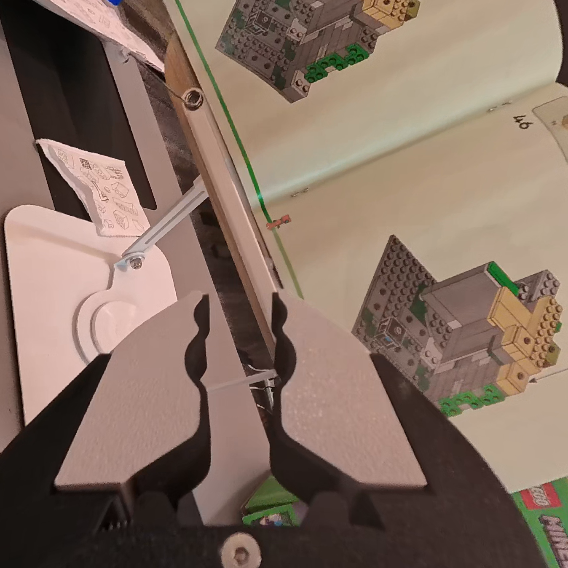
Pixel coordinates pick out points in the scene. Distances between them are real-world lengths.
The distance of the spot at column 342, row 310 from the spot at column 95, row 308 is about 207 mm.
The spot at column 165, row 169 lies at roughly 467 mm from the camera.
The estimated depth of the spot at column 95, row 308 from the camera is 268 mm.
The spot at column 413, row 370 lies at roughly 188 mm from the camera.
